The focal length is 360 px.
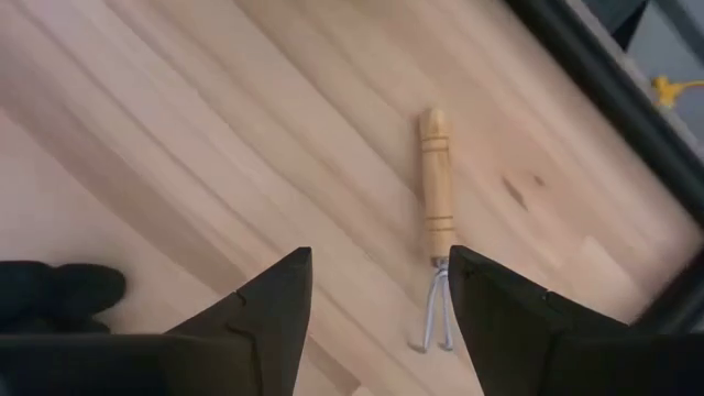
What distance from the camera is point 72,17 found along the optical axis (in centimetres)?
21.3

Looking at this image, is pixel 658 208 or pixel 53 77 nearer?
pixel 53 77

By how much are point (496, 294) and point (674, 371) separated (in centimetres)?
3.7

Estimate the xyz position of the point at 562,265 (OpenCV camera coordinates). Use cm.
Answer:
(15.3, 4.6, 25.4)

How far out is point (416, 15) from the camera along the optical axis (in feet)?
0.774

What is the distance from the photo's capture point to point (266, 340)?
0.203 ft

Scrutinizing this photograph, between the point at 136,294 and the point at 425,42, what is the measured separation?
247mm

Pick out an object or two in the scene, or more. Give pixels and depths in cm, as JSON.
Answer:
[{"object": "wooden-handled mini rake", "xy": [433, 246], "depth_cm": 22.5}]

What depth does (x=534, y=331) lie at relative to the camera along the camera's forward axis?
0.066 metres

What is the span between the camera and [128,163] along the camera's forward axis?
0.719 feet

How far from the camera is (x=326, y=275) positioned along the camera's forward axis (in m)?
0.235

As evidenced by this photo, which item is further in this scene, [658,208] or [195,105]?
[658,208]

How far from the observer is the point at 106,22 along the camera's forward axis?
0.215m

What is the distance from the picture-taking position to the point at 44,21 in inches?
8.31

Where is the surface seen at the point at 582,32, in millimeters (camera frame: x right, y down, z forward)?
(150, -108, 227)
